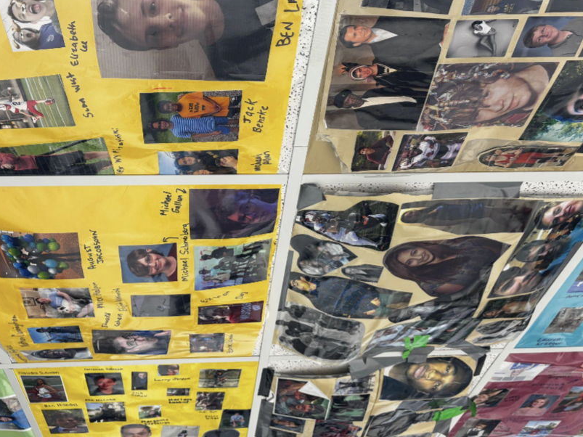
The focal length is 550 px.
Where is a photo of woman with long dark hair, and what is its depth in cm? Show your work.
Location: (443, 263)
Edge pixels: (385, 266), (508, 247)
Size in pixels = √((508 - 385)² + (266 - 247)²) = 124 px
Physical size ≈ 24.0 cm
Depth = focal length × physical size / size in pixels = 550 × 24.0 / 124 = 106.5 cm
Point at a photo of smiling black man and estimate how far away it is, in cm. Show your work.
Location: (184, 8)
Edge pixels: (91, 6), (276, 11)
Size in pixels = √((276 - 91)² + (11 - 6)²) = 185 px
Physical size ≈ 25.3 cm
Depth = focal length × physical size / size in pixels = 550 × 25.3 / 185 = 75.2 cm
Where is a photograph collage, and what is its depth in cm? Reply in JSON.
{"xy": [124, 271], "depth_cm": 102.6}
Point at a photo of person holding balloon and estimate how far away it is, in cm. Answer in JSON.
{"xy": [36, 255], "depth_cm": 99.4}
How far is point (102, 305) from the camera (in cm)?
108.1
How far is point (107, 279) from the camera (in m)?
1.04
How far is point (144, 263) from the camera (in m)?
1.01
